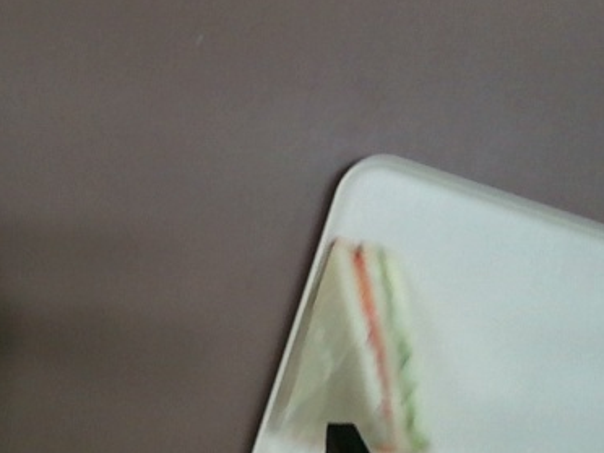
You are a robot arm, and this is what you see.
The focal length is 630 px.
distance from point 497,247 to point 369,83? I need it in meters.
approx. 0.155 m
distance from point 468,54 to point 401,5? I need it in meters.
approx. 0.062 m
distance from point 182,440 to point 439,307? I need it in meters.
approx. 0.209 m
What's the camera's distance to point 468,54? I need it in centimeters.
approx. 47.5 cm
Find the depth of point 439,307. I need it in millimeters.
approx. 481 mm
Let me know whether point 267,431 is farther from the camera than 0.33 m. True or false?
true
